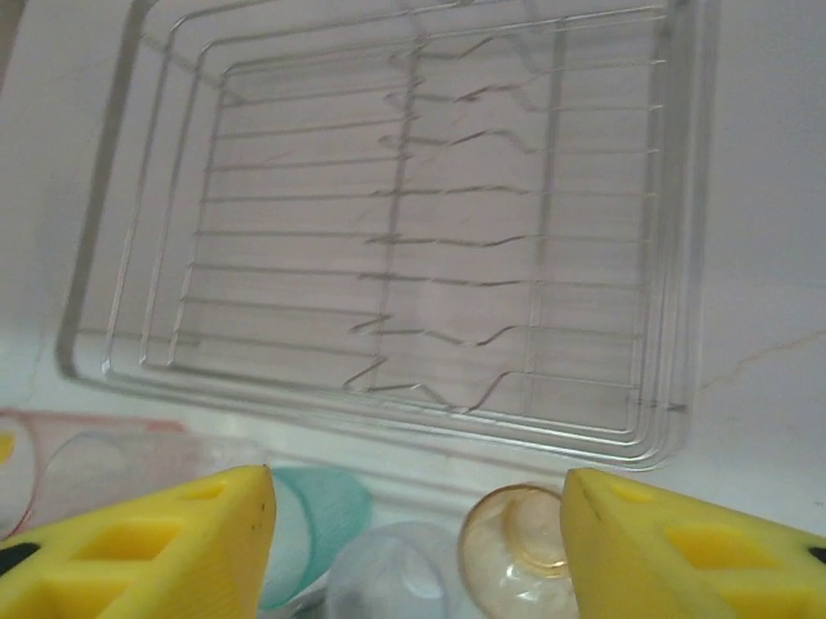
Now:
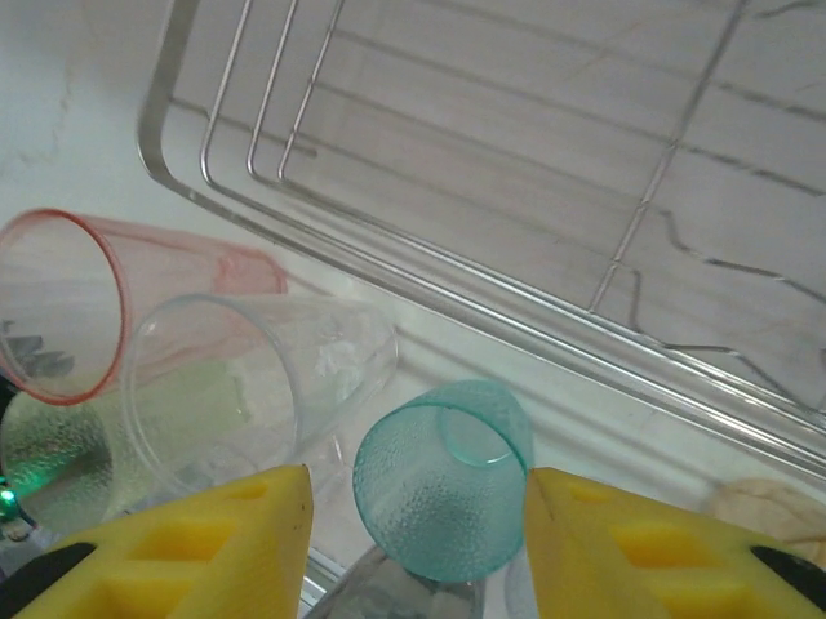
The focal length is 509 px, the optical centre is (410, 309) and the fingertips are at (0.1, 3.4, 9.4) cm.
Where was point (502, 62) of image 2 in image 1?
[299, 256]
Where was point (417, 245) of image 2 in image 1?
[272, 384]
